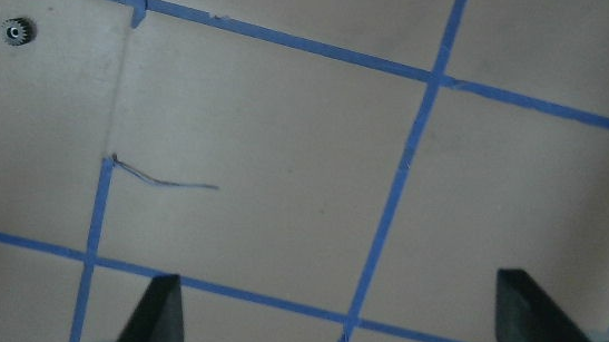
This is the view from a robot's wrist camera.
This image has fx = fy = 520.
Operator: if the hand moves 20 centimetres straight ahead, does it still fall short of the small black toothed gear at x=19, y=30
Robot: yep
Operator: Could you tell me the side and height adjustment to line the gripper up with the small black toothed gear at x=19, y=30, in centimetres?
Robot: 23.5 centimetres to the left, then 8.2 centimetres up
